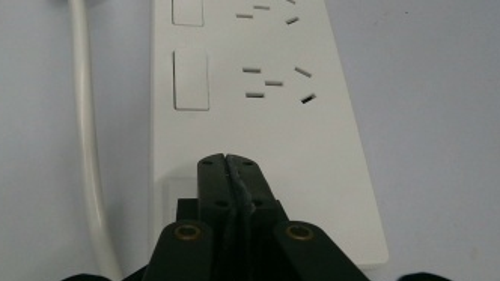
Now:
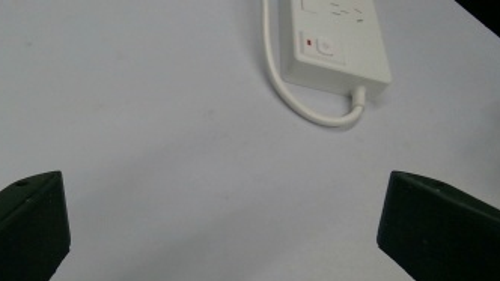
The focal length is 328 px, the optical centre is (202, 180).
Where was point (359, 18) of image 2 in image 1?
[306, 94]
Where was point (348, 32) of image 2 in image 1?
[282, 144]
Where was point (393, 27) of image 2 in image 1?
[379, 58]
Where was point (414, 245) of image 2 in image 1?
on the gripper
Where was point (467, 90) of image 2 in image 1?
out of view
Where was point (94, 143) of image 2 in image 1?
out of view
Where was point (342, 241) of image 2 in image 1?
out of view
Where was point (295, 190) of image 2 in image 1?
out of view
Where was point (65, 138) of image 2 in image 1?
out of view
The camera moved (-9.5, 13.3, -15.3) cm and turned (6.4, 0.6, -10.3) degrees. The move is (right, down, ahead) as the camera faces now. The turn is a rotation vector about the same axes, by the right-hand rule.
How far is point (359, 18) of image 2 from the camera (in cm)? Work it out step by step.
Same point in image 1: (306, 94)
Lens distortion: small
Corrected for the turn = (306, 94) rotated by (-6.4, -0.6, 10.3) degrees = (310, 151)
Parallax in y = 151 - 18 = 133 px
Pixels from centre = 151 - 180 = -29 px
Depth = (focal length · move down - pixels from centre · move ahead) / parallax = (328 · 13.3 - (-29) · (-15.3)) / 133 = (4362.4 - 443.7) / 133 = 3918.7 / 133 = 29.5 cm
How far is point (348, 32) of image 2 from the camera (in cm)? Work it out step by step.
Same point in image 1: (282, 144)
Lens distortion: small
Corrected for the turn = (282, 144) rotated by (-6.4, -0.6, 10.3) degrees = (280, 195)
Parallax in y = 195 - 32 = 163 px
Pixels from centre = 195 - 180 = 15 px
Depth = (focal length · move down - pixels from centre · move ahead) / parallax = (328 · 13.3 - 15 · (-15.3)) / 163 = (4362.4 - (-229.5)) / 163 = 4591.9 / 163 = 28.2 cm
